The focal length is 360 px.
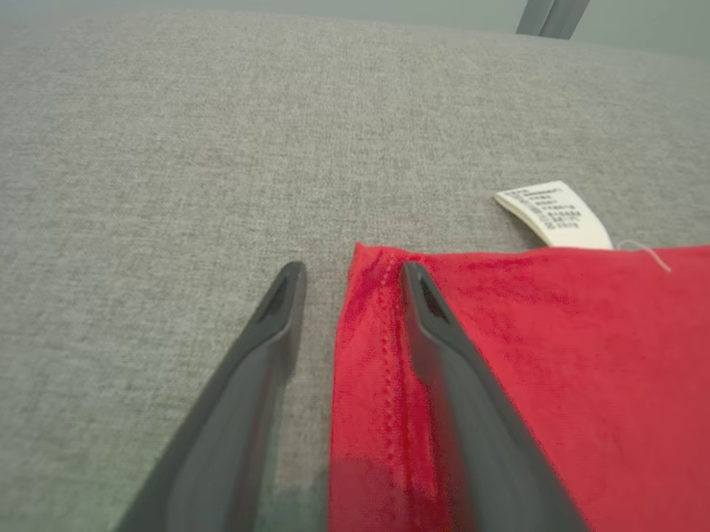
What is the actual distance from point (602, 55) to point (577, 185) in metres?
0.116

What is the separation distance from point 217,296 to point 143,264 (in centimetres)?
2.5

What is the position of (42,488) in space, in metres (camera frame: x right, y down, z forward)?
(-0.064, 0.046, 0.070)

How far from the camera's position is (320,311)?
97 millimetres

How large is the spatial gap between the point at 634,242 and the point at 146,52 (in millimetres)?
216

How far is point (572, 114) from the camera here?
15.0 cm

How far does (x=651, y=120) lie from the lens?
0.152m

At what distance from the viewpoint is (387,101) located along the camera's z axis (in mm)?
146

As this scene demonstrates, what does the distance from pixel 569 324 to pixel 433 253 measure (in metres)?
0.040

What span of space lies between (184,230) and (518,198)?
103 mm

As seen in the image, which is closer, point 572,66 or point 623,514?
point 623,514

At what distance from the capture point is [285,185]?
117 mm

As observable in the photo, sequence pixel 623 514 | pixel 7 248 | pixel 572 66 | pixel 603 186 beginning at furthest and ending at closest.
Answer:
pixel 572 66 → pixel 603 186 → pixel 7 248 → pixel 623 514

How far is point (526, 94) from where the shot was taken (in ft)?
0.513

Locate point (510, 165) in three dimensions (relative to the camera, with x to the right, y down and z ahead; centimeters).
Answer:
(5.6, -3.6, 12.9)

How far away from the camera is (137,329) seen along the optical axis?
0.291ft

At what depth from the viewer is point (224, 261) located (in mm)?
101

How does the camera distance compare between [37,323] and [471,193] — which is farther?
[471,193]

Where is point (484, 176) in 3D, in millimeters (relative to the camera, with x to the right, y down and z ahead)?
(45, -31, 125)

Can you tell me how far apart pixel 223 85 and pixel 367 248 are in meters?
0.103

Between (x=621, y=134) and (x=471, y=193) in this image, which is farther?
(x=621, y=134)

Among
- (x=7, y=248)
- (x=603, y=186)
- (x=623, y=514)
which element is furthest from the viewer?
(x=603, y=186)

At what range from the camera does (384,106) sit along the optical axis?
0.472 ft
